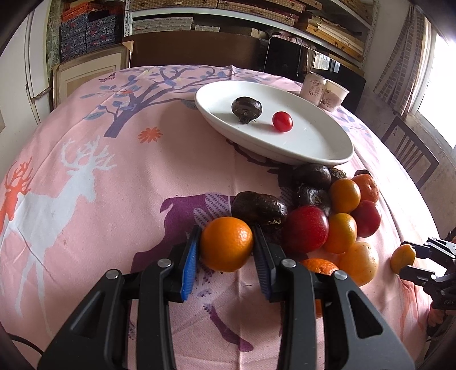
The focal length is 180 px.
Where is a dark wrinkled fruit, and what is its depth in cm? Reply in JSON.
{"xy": [258, 207], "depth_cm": 12.0}
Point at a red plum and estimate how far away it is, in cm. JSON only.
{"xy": [305, 229], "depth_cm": 11.5}
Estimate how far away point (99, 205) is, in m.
0.13
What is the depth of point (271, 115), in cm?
28.0
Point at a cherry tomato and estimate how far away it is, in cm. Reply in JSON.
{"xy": [282, 121], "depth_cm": 22.9}
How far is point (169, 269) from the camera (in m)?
0.07
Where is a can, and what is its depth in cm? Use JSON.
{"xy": [313, 88], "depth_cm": 36.8}
